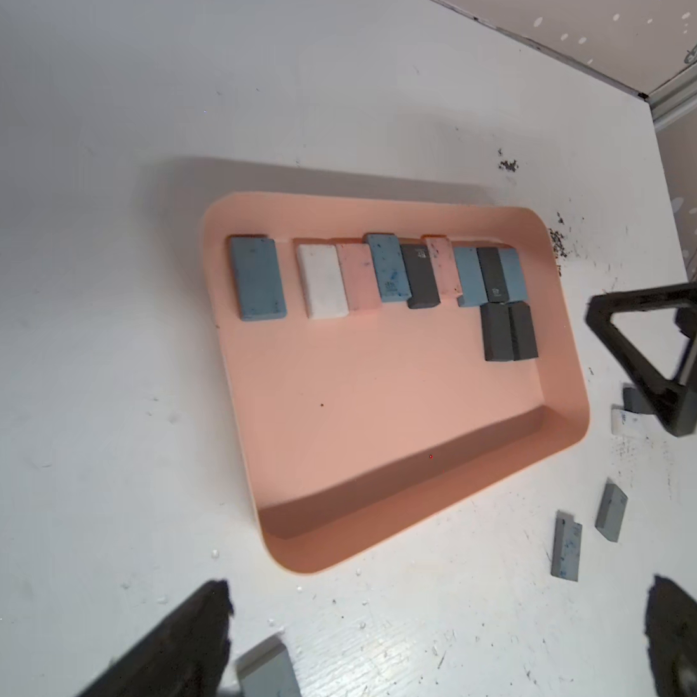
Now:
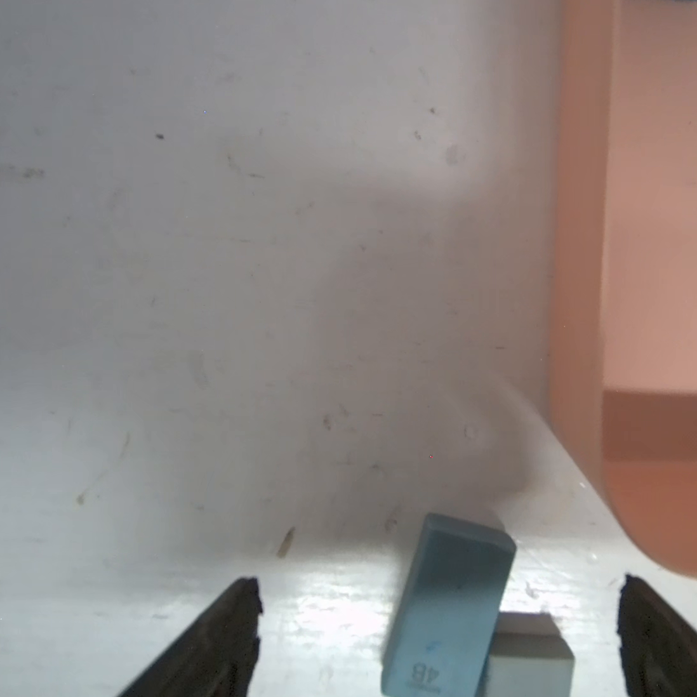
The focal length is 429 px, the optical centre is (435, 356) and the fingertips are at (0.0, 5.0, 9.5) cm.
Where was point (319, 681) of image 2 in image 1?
out of view
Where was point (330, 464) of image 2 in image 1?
[131, 608]
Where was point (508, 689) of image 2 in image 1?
[257, 687]
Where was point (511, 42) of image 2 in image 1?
[193, 355]
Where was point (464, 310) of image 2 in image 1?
[196, 492]
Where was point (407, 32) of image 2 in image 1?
[132, 364]
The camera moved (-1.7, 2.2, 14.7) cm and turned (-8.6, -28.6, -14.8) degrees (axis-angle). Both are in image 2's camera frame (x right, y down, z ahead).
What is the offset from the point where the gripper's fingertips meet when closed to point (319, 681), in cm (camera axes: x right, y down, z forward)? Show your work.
In image 1: out of view, so can't triangulate
Depth by eye ≈ 11.9 cm
Right of the camera ≈ -3.2 cm
Down from the camera ≈ 8.5 cm
Offset = (right, down, depth) - fingertips = (-3.2, 8.5, 11.9) - (0.0, 5.0, 9.5) = (-3.2, 3.5, 2.4) cm
Would closing now pinch that exact spot? no
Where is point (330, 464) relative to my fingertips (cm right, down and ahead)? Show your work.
In image 1: (131, 608)
Lens distortion: small, but non-square pixels can throw off triangulation
Depth by eye ≈ 11.5 cm
Right of the camera ≈ -2.8 cm
Down from the camera ≈ 2.7 cm
Offset = (right, down, depth) - fingertips = (-2.8, 2.7, 11.5) - (0.0, 5.0, 9.5) = (-2.8, -2.3, 2.0) cm
Would closing now pinch that exact spot? no
